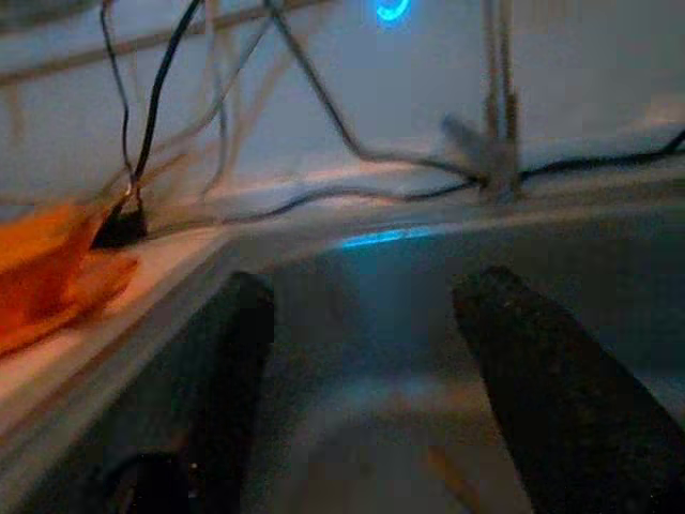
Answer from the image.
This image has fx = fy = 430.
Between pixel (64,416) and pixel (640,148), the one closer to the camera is pixel (64,416).
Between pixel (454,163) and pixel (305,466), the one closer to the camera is pixel (305,466).
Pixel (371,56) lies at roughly 39.5 centimetres from the camera.
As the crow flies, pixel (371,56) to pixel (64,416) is 36.0 centimetres.
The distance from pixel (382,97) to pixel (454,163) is 9.3 centimetres.
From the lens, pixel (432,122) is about 41.2 centimetres away.
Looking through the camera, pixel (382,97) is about 40.9 centimetres away.
